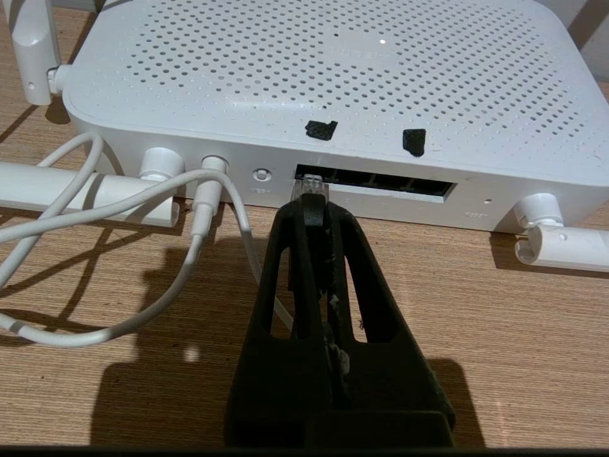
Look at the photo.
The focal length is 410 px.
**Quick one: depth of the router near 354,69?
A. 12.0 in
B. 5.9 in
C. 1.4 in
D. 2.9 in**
B. 5.9 in

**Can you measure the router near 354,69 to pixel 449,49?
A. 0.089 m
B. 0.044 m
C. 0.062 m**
B. 0.044 m

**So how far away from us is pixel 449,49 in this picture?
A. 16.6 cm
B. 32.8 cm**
A. 16.6 cm

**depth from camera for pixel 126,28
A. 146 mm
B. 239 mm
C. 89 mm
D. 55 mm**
A. 146 mm

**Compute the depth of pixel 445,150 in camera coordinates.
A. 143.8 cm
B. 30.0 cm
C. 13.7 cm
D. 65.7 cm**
C. 13.7 cm

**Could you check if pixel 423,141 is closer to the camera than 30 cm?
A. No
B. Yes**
B. Yes

